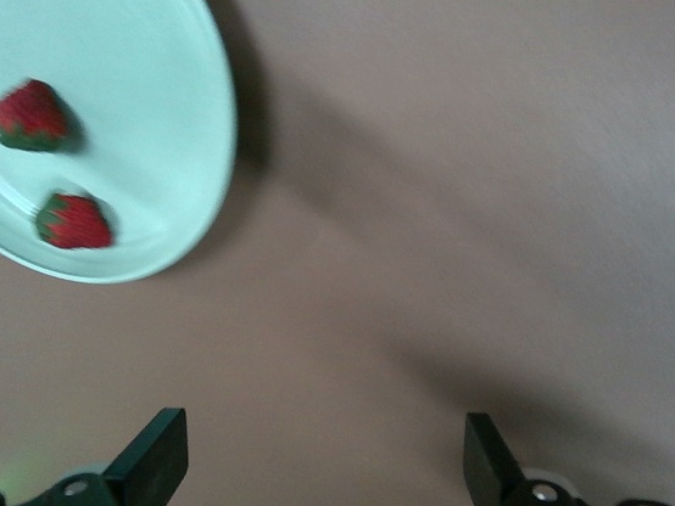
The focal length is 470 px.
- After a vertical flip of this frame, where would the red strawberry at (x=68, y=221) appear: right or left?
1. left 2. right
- 1.
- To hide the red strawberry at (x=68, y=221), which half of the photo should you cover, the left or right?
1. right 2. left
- 2.
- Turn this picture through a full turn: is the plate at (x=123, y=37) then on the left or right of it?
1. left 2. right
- 1.
